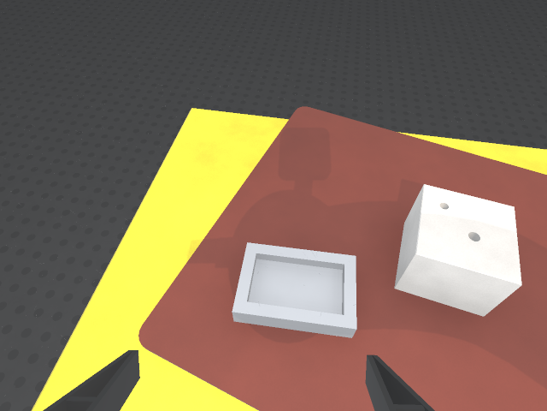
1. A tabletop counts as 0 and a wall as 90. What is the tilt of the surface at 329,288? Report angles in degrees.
0
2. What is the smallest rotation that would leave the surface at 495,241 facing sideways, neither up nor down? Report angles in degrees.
90
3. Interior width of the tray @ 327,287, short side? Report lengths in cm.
3.7
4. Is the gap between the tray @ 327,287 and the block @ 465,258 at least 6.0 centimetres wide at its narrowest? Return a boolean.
False
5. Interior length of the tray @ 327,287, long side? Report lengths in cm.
6.3
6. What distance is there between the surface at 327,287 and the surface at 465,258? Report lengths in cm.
8.9
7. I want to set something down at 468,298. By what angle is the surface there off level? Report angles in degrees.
90
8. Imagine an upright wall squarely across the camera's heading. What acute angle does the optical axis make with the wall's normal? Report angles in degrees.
51
